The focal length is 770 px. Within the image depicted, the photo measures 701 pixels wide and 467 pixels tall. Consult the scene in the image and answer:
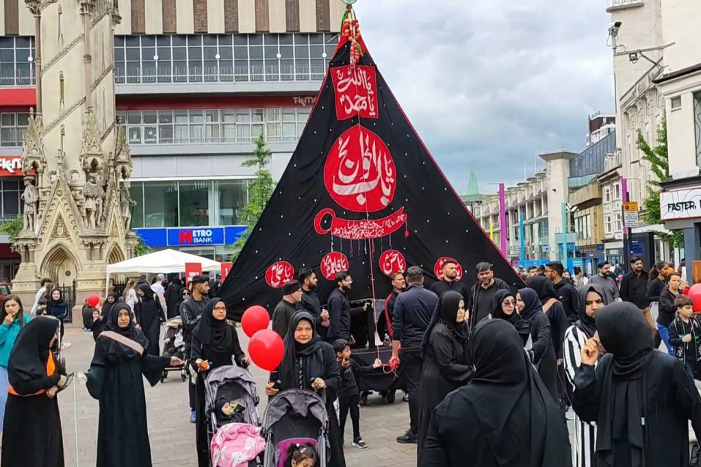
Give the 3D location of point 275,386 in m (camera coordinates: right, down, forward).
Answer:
(-0.62, 1.26, 6.31)

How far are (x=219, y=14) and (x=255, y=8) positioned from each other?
2.20m

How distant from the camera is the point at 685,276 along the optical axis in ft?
67.9

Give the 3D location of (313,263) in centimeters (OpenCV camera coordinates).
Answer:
(-46, 37, 955)

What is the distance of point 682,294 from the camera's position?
33.0 ft

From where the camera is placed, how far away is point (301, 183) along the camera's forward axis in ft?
31.4

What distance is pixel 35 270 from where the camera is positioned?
2644cm

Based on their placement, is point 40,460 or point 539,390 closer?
point 539,390

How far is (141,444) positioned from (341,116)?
4700mm

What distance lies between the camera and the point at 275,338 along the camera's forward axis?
6.16 meters

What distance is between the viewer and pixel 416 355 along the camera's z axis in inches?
313

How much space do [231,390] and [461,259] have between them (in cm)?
390

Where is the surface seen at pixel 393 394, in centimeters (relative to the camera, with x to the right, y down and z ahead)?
(60, 221, 1057)

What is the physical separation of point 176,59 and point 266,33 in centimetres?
560

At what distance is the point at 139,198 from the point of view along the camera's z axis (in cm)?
4634

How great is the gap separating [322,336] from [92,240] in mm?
19414

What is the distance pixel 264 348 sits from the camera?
6.09 m

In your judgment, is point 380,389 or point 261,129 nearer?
point 380,389

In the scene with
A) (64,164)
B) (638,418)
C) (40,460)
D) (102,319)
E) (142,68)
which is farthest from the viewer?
(142,68)

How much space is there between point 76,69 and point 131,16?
1921 centimetres

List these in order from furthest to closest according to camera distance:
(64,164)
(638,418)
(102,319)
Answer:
(64,164) > (102,319) > (638,418)

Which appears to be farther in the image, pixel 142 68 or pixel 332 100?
pixel 142 68

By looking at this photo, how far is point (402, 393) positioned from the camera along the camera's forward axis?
11.3 metres
